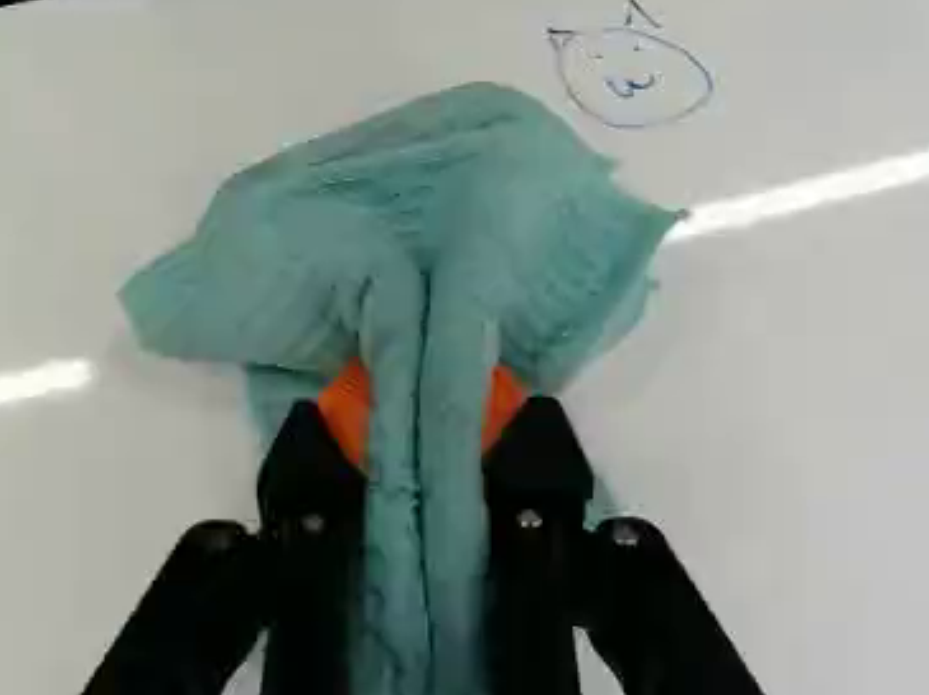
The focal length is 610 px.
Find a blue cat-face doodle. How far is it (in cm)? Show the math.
Position in the image: (632, 77)
Endpoints: (565, 87), (696, 57)
Size in the image = √((696 - 565)² + (87 - 57)²) = 134 px
Physical size ≈ 6.0 cm
Distance from the camera = focal length · physical size / size in the image = 610 · 6.0 / 134 = 27.3 cm
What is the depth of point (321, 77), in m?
0.261
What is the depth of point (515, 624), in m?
0.106
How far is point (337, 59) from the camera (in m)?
0.265
